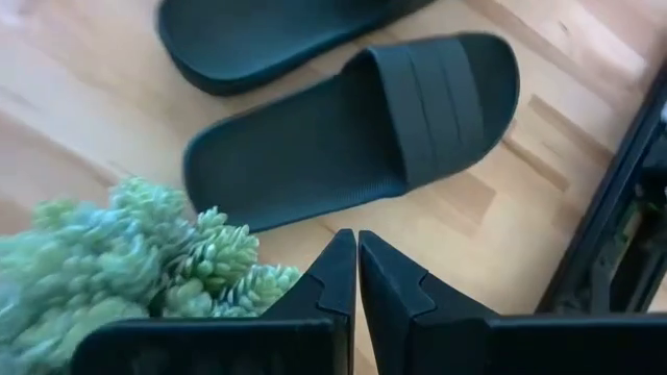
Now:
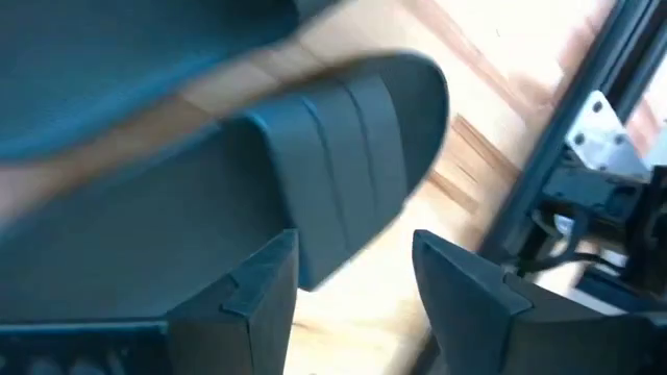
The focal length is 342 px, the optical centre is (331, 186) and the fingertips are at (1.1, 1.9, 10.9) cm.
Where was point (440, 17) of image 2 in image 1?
[507, 15]
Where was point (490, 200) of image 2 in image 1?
[582, 180]
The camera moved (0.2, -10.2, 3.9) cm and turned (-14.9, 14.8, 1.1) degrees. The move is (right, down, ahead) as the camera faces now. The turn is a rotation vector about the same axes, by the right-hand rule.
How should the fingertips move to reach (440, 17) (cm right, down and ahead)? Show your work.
In image 1: (507, 15)
Lens distortion: small
Without the rotation = (507, 15) rotated by (14.9, -14.8, -1.1) degrees = (422, -93)
Disparity in y = -93 - 17 = -110 px
Pixels from centre = -93 - 186 = -279 px
Depth = (focal length × move down - pixels from centre × move ahead) / disparity = (342 × (-10.2) - (-279) × 3.9) / (-110) = (-3488.4 - (-1088.1)) / (-110) = -2400.3 / (-110) = 21.8 cm
Right of the camera = (x - centre x) × depth / focal length = (440 - 331) × 21.8 / 342 = 6.9 cm
Down from the camera = (y - centre y) × depth / focal length = (17 - 186) × 21.8 / 342 = -10.8 cm
Offset = (right, down, depth) - fingertips = (6.9, -10.8, 21.8) - (1.1, 1.9, 10.9) = (5.8, -12.7, 10.9) cm
Between the fingers? no
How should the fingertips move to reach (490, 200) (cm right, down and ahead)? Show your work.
In image 1: (582, 180)
Lens distortion: small
Without the rotation = (582, 180) rotated by (14.9, -14.8, -1.1) degrees = (471, 92)
Disparity in y = 92 - 200 = -108 px
Pixels from centre = 92 - 186 = -94 px
Depth = (focal length × move down - pixels from centre × move ahead) / disparity = (342 × (-10.2) - (-94) × 3.9) / (-108) = (-3488.4 - (-366.6)) / (-108) = -3121.8 / (-108) = 28.9 cm
Right of the camera = (x - centre x) × depth / focal length = (490 - 331) × 28.9 / 342 = 13.4 cm
Down from the camera = (y - centre y) × depth / focal length = (200 - 186) × 28.9 / 342 = 1.2 cm
Offset = (right, down, depth) - fingertips = (13.4, 1.2, 28.9) - (1.1, 1.9, 10.9) = (12.3, -0.7, 18.0) cm
Between the fingers? no
